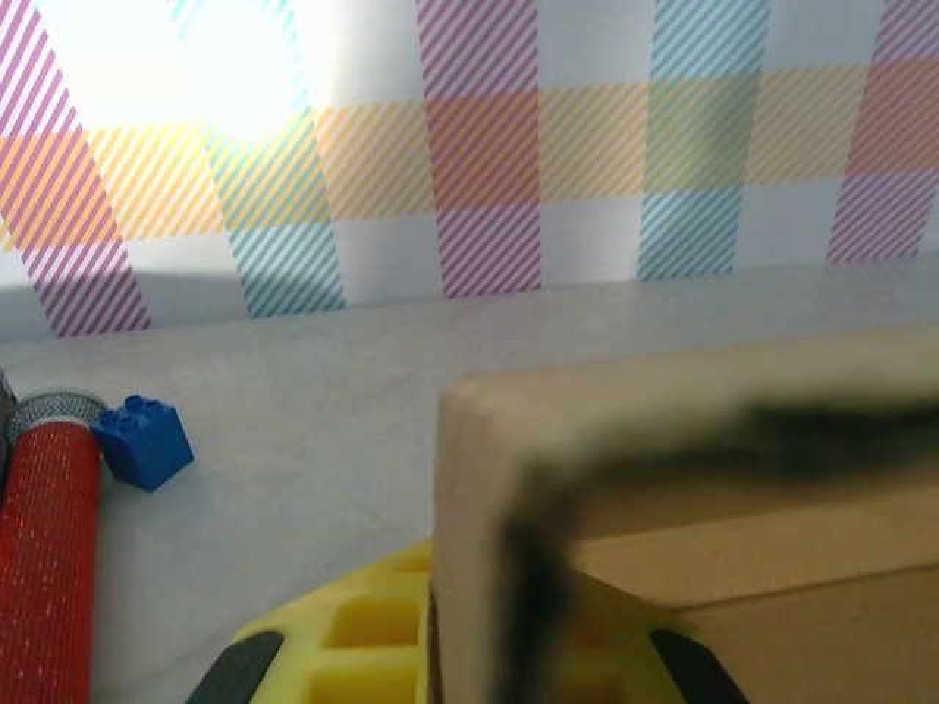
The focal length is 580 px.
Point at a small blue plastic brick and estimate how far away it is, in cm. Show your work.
Position in the image: (141, 436)
Edge pixels: (124, 404), (164, 482)
Size in the image = sqrt((164 - 124)^2 + (482 - 404)^2) = 88 px
Actual size: about 5.0 cm
Depth = focal length * actual size / size in the image = 580 * 5.0 / 88 = 33.0 cm
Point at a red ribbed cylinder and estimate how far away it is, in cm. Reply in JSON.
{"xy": [50, 499], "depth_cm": 25.9}
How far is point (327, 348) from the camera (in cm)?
45.1
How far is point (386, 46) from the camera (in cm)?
42.2
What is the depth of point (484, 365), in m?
0.41
